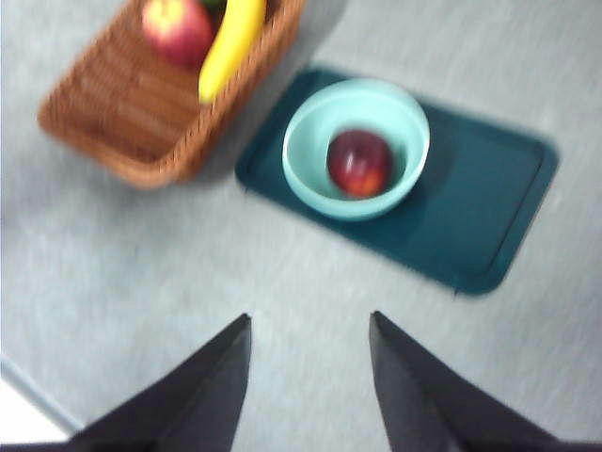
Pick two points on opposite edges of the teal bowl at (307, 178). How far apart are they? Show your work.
Physical size ~ 12.0 cm
Edge pixels: (288, 124), (420, 172)
Apparent size = sqrt((420 - 288)**2 + (172 - 124)**2) = 140 px
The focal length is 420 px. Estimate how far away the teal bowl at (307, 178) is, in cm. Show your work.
Distance from the camera = focal length * physical size / apparent size = 420 * 12.0 / 140 = 36.0 cm
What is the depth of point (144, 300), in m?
0.40
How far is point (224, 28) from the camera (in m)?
0.44
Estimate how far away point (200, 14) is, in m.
0.45
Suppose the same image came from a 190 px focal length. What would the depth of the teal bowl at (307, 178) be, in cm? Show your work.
Distance from the camera = focal length * physical size / apparent size = 190 * 12.0 / 140 = 16.3 cm
